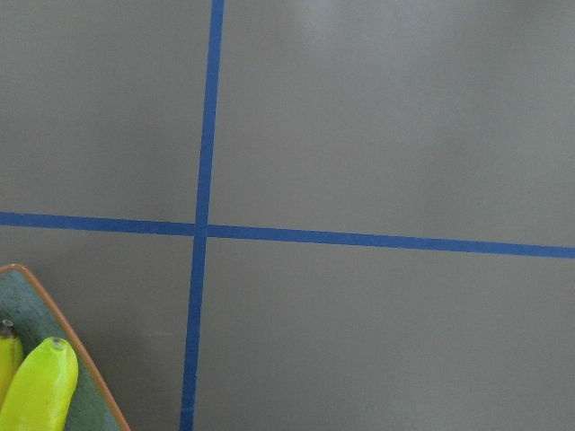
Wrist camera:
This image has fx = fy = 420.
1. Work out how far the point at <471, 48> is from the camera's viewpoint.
15.3 in
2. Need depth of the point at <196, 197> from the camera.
13.3 in
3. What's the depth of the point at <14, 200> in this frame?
12.5 in
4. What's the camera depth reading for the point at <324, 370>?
13.3 in
